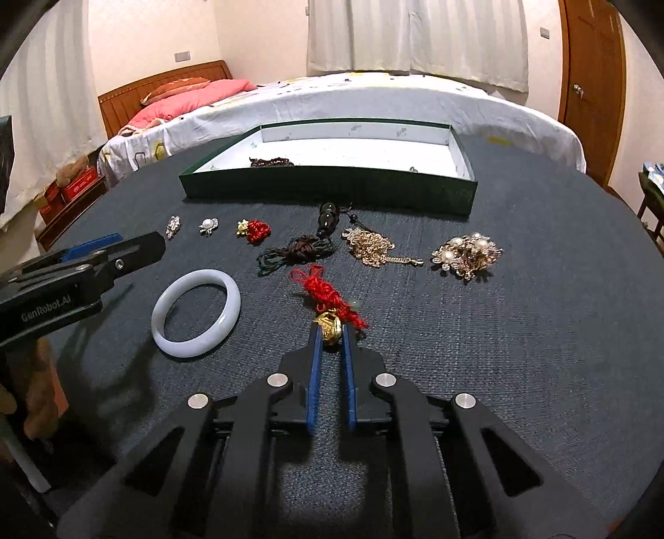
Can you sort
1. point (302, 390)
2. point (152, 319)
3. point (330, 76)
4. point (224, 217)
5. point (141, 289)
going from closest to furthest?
1. point (302, 390)
2. point (152, 319)
3. point (141, 289)
4. point (224, 217)
5. point (330, 76)

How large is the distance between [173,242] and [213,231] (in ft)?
0.15

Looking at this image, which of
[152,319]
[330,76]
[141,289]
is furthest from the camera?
[330,76]

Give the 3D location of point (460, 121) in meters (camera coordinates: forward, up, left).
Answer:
(0.462, 0.334, -0.293)

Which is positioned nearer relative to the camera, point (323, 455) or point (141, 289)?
point (323, 455)

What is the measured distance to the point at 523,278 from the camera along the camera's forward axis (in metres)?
0.14

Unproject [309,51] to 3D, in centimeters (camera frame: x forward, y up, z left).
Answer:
(144.5, 166.9, 17.1)

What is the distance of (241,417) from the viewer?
0.197 feet

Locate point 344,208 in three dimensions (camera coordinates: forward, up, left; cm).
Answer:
(21.8, 5.1, -1.1)

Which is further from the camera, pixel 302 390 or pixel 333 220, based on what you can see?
pixel 333 220

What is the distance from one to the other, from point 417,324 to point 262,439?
0.340 ft

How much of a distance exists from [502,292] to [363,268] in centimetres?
9.6

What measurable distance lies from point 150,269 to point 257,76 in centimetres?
232.1

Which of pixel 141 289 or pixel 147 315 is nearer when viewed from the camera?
pixel 147 315

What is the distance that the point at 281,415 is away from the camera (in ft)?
0.21

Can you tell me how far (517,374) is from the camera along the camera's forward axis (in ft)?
0.33

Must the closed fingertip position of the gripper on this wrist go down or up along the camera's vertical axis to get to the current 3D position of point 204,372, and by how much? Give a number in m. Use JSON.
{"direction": "down", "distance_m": 0.022}

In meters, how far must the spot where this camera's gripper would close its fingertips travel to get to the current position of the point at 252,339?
0.05

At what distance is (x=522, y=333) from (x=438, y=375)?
2.43 inches

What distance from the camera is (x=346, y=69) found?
1495mm

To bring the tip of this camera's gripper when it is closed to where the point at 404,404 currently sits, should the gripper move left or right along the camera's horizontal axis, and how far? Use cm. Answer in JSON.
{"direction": "right", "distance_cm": 2.1}

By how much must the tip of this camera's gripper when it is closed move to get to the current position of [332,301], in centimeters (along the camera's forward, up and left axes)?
(0.7, 1.8, 0.1)

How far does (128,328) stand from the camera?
0.15m

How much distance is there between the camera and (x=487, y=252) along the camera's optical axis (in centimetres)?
14.5

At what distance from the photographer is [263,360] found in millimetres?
126

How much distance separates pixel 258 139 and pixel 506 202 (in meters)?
0.40

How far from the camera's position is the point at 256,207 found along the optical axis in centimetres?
24.3
